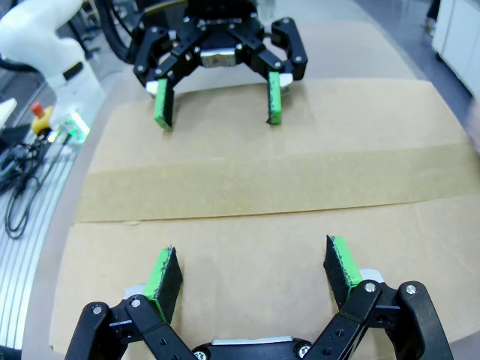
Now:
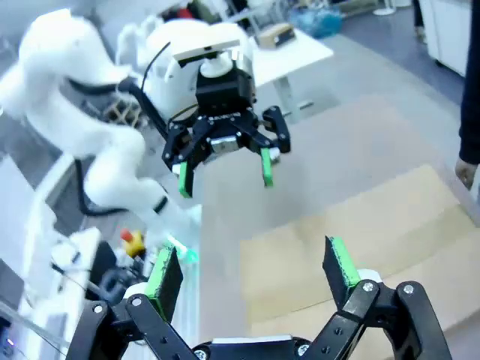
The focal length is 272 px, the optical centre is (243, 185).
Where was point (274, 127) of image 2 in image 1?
moved
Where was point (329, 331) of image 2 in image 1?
on the gripper
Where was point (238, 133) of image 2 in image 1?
moved
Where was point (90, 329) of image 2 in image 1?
on the gripper
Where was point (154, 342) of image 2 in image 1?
on the gripper
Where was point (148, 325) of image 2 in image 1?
on the gripper
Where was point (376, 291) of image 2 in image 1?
on the gripper
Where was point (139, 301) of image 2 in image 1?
on the gripper
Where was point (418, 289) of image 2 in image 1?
on the gripper
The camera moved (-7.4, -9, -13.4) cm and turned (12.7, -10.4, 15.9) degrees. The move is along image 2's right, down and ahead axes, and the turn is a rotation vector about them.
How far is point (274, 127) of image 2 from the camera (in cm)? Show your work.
In image 1: it moved, so can't triangulate
Estimated depth ≈ 32.3 cm
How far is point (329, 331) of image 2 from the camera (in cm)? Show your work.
In image 1: it moves with the camera, so can't triangulate
Estimated depth ≈ 7.2 cm
